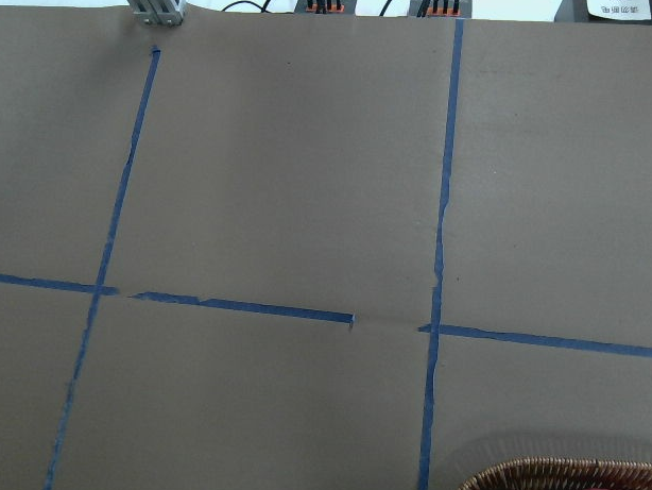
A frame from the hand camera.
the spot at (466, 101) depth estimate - 600mm
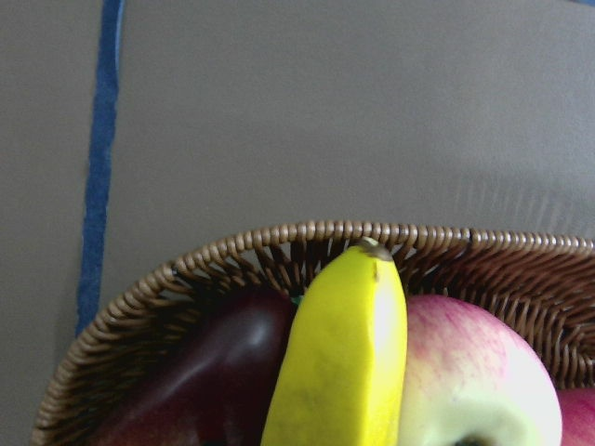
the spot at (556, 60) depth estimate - 194mm
